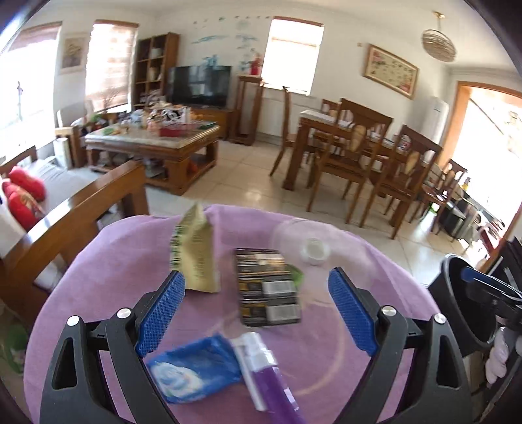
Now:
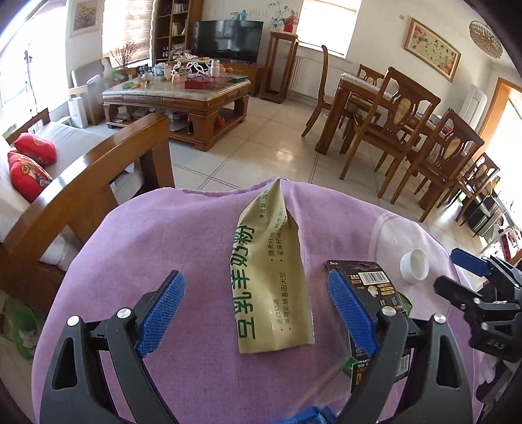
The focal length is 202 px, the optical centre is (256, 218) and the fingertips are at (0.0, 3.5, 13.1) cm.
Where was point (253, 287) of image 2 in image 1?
[182, 259]
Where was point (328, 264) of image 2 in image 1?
[237, 250]
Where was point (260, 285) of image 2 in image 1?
[186, 258]
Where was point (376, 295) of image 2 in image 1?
[264, 264]
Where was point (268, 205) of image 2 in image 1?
[192, 214]
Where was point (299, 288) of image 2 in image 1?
[211, 261]
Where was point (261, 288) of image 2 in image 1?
[187, 259]
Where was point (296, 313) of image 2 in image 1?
[208, 274]
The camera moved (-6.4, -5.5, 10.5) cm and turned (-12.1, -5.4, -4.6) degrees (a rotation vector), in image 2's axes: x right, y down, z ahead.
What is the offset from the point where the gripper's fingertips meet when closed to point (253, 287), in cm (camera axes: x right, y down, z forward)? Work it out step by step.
In image 1: (182, 259)
Lens distortion: small
With the camera's turn undone = (182, 259) rotated by (12.1, 5.4, 4.6) degrees = (203, 210)
Shift in y = 210 - 287 = -77 px
Pixels from centre = 210 - 218 = -8 px
Depth = (focal length × move down - pixels from centre × move ahead) / shift = (202 × (-5.5) - (-8) × 10.5) / (-77) = (-1111 - (-84)) / (-77) = -1027 / (-77) = 13.3 cm
Right of the camera ≈ -0.2 cm
Down from the camera ≈ 4.8 cm
Offset = (right, down, depth) - fingertips = (-0.2, 4.8, 13.3) - (0.0, 3.5, 13.1) = (-0.2, 1.3, 0.2) cm
Between the fingers? maybe
